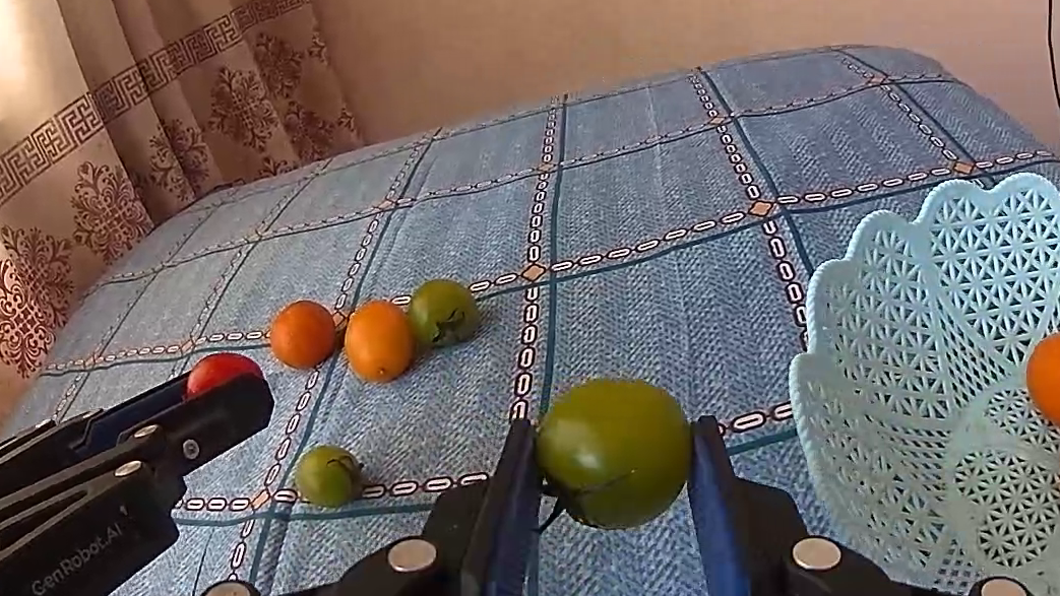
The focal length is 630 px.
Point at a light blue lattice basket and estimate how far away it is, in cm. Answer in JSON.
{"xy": [933, 282], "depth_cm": 21.0}
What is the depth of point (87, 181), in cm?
51.3
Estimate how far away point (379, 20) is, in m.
1.082
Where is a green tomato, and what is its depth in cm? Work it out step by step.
Location: (611, 443)
Endpoints: (538, 453), (690, 453)
Apparent size = 690 - 538 = 152 px
True size: about 2.8 cm
Distance from the camera = focal length * true size / apparent size = 630 * 2.8 / 152 = 11.6 cm
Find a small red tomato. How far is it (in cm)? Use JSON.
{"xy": [215, 370], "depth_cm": 16.5}
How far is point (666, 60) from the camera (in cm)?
114.0
